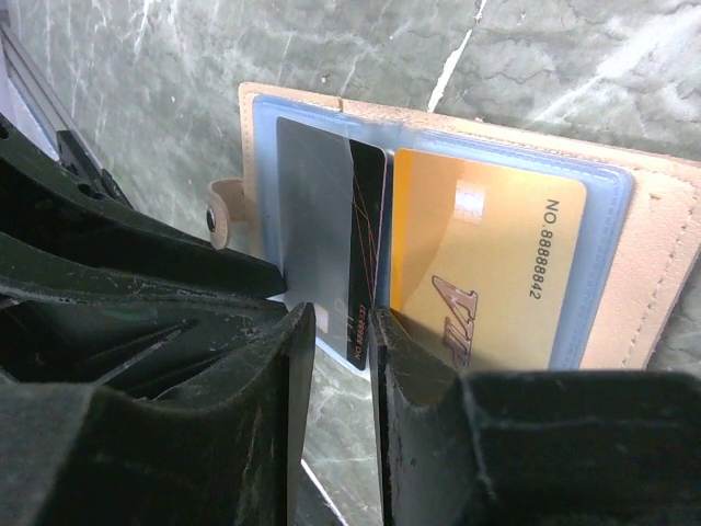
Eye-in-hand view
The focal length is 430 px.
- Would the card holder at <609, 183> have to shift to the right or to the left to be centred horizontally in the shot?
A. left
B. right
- A
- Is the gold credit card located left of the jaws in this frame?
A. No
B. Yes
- A
